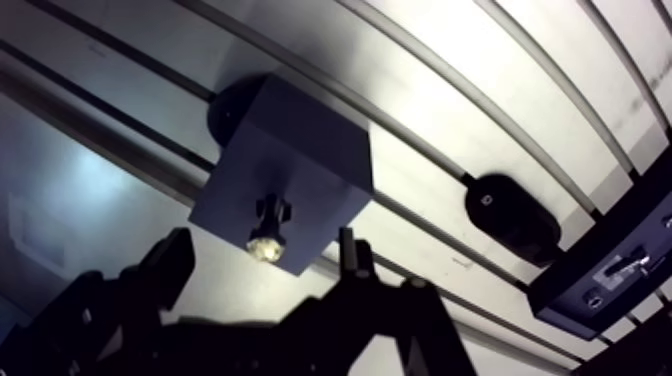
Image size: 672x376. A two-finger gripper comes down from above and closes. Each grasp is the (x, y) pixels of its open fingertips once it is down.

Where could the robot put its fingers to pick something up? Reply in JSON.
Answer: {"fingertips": [[621, 251], [630, 273]]}

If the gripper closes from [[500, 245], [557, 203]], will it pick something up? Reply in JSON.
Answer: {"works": true}

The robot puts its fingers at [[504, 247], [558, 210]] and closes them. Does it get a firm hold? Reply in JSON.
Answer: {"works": true}

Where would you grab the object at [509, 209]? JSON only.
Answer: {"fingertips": [[492, 257], [557, 187]]}

